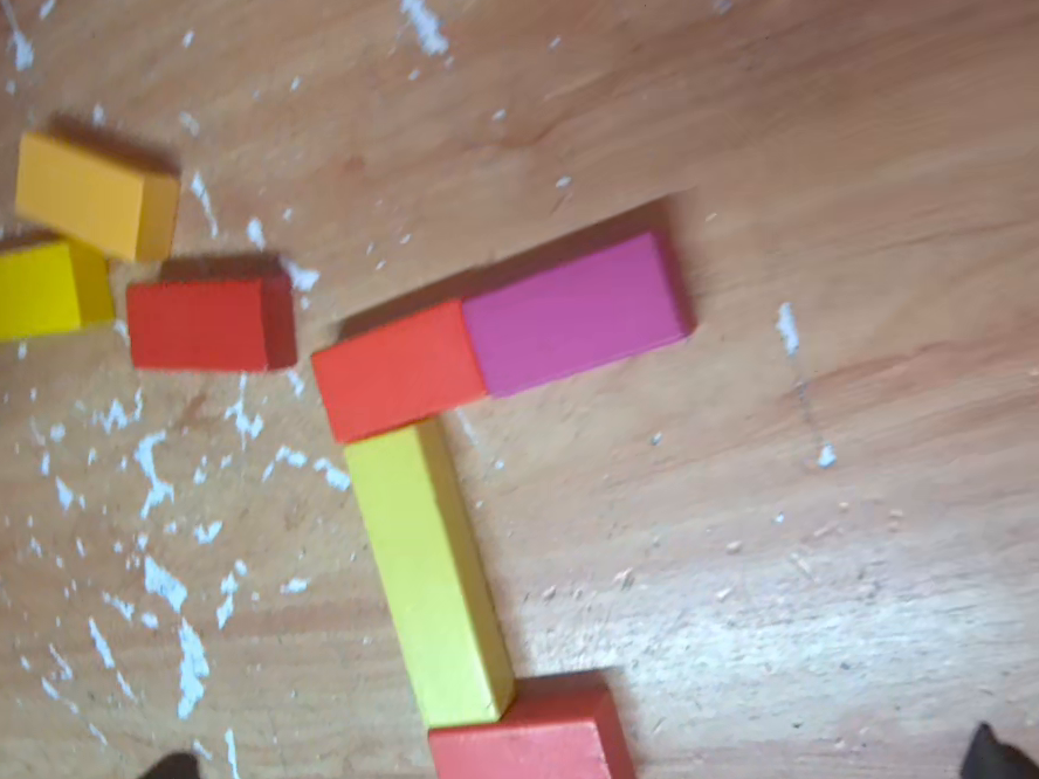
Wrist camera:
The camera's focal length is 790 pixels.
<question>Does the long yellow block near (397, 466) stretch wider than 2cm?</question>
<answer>Yes.</answer>
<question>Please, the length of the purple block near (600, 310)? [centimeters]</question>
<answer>I'd say 6.3cm.</answer>
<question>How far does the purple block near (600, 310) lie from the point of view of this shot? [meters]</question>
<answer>Approximately 0.214m.</answer>
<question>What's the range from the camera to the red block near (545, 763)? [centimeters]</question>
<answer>The depth is 23.7cm.</answer>
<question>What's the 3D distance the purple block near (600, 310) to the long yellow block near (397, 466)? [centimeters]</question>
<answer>It's about 8.3cm.</answer>
